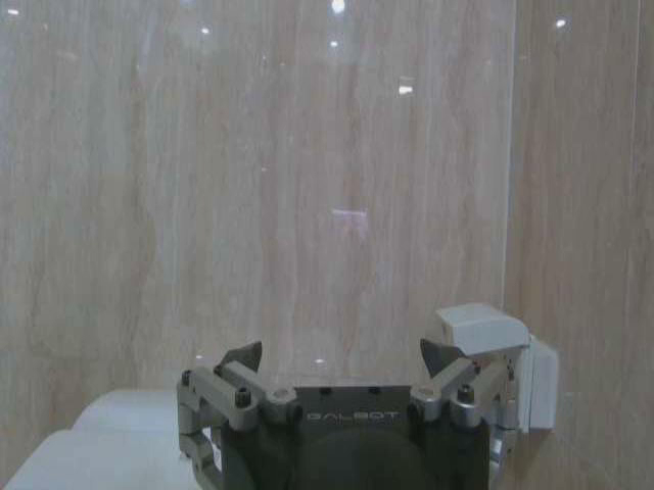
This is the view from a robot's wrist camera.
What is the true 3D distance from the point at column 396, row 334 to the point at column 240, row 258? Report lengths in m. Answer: Approximately 0.309 m.
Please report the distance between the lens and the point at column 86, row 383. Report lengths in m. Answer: The depth is 0.613 m.
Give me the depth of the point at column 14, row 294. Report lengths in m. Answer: Maybe 0.610 m.
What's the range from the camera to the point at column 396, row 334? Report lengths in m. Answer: The point at column 396, row 334 sits about 0.614 m away.
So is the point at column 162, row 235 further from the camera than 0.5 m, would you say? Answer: Yes
